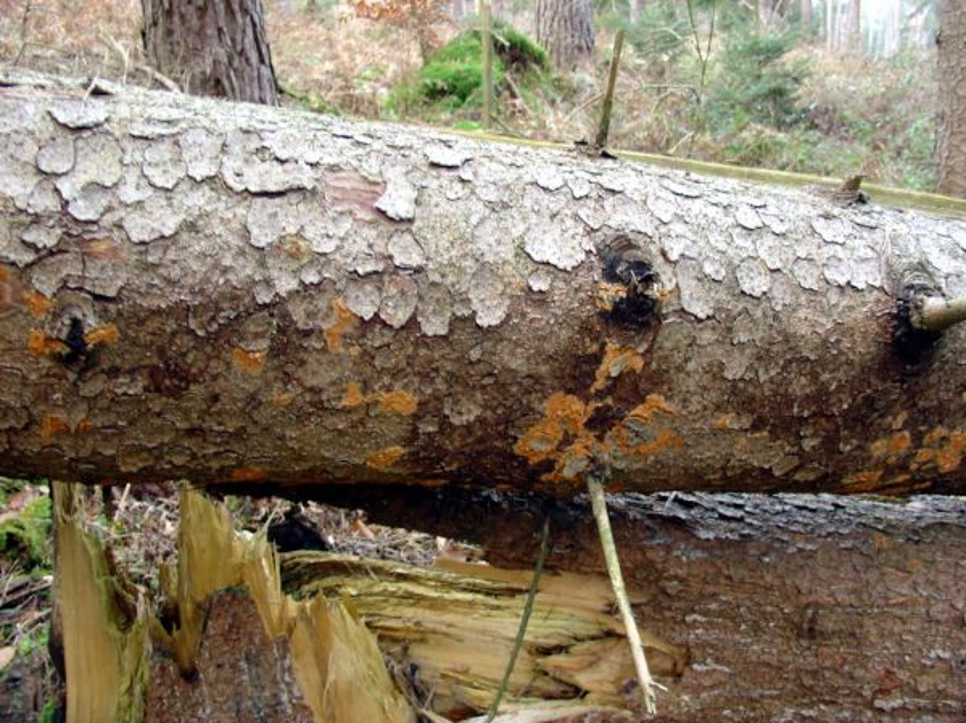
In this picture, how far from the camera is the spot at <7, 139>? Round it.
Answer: 1.1 m
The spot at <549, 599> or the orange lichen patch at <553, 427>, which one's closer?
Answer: the orange lichen patch at <553, 427>
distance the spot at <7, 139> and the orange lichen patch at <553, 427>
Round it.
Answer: 0.6 m
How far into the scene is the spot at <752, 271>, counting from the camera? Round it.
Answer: 1.3 m
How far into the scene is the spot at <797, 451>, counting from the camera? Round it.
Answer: 1.3 m
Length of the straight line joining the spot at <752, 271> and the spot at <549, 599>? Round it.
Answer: 0.4 m
